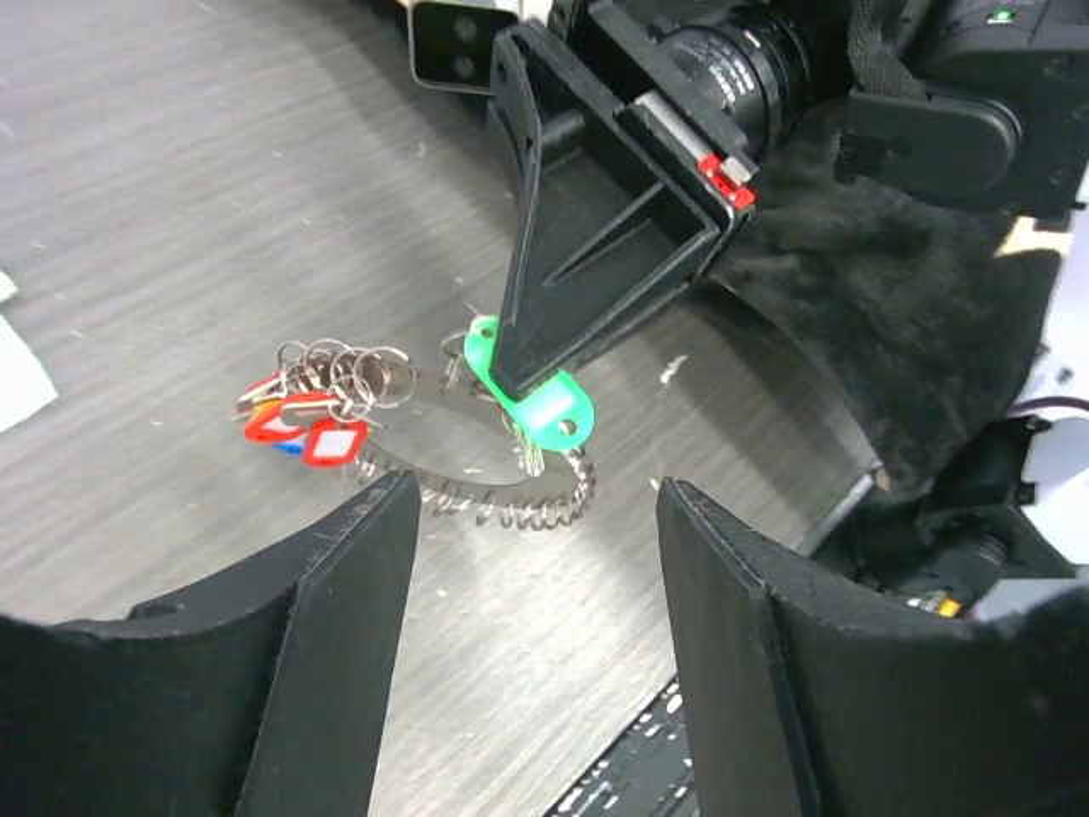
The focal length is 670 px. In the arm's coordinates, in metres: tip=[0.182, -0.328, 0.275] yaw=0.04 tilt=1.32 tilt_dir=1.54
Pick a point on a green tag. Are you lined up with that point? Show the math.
Green tag: at (553, 416)
Going straight down, the gripper lands at: (400, 623)
Gap right in the picture ≈ 0.016 m
Gap up in the picture ≈ 0.034 m
Picture right, in the arm's axes = (cos(yaw), sin(yaw)) = (cos(0.04), sin(0.04)) = (0.999, 0.040)
Picture up, in the arm's axes = (-sin(yaw), cos(yaw)) = (-0.040, 0.999)
Move = gap right · picture right + gap up · picture up = 0.016 · (0.999, 0.040) + 0.034 · (-0.040, 0.999) = (0.015, 0.035) m
New position = tip + move = (0.182, -0.328) + (0.015, 0.035) = (0.197, -0.293) m
Distance to move = √(0.015² + 0.035²) = 0.038 m
Lined up (within 0.02 m)? 0.038 ≥ 0.02, so no
